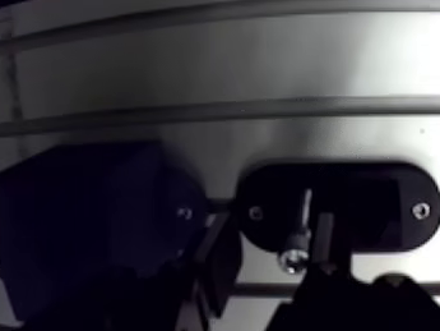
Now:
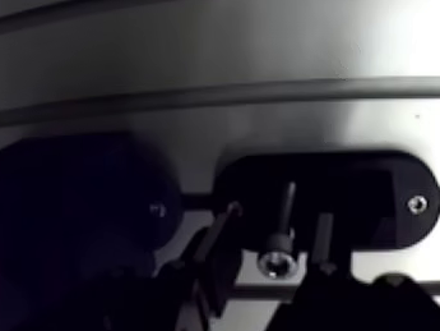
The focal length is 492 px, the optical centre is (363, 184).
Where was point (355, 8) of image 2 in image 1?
[361, 33]
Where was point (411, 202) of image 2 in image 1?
[415, 208]
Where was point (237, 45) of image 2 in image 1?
[258, 65]
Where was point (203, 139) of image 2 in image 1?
[226, 150]
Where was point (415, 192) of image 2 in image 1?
[419, 199]
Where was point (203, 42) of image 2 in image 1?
[227, 62]
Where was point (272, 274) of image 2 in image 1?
[291, 270]
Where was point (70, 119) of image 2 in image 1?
[102, 128]
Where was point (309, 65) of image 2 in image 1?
[323, 84]
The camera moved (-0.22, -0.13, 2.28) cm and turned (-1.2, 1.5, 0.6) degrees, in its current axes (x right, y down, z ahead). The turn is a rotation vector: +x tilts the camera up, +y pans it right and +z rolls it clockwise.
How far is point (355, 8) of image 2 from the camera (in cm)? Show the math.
Same point in image 1: (361, 33)
Lens distortion: too large to triangulate
Estimated depth ≈ 19.8 cm
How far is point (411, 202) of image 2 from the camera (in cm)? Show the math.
Same point in image 1: (415, 208)
Lens distortion: small
With the camera's turn undone = (415, 208) rotated by (1.2, -1.5, -0.6) degrees = (402, 197)
Parallax in x = 402 − 411 = -9 px, too small to triangulate
Estimated depth ≈ 21.5 cm
